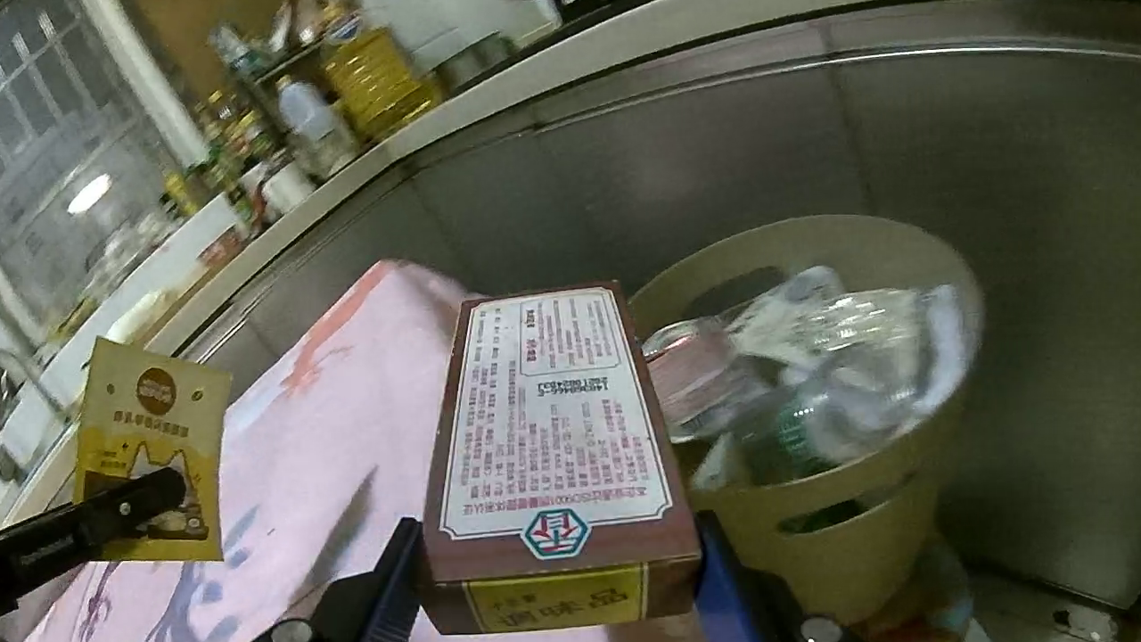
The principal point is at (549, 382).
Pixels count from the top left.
<question>Hey, could you tell me where the yellow packet sits relative to the gripper camera? Give me x, y, z in mm, with the axes defined as x right, y down, z forward.</question>
<answer>-191, 8, 207</answer>
